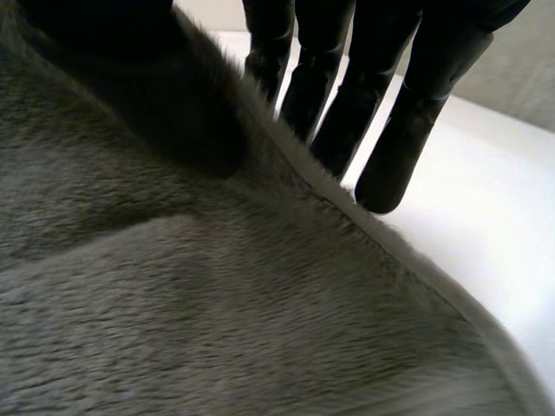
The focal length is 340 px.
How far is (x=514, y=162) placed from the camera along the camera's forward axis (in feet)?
1.192

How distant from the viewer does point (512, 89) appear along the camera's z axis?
1.627 ft

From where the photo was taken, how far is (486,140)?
15.97 inches

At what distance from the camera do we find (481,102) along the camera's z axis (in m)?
0.532

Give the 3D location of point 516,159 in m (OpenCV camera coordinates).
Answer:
(0.265, -0.050, 0.371)

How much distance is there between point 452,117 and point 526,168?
13.6cm

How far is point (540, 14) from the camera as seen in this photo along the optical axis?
0.450 m

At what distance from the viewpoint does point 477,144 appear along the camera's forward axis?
390mm

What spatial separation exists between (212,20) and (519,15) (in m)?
0.565

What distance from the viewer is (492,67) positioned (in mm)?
508

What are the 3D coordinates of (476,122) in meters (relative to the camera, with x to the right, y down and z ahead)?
(0.274, -0.112, 0.459)

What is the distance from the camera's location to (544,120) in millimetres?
475

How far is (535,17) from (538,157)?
0.704 feet

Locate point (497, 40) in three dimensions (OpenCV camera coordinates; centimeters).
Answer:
(32.6, -24.1, 49.5)

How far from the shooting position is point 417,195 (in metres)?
0.285
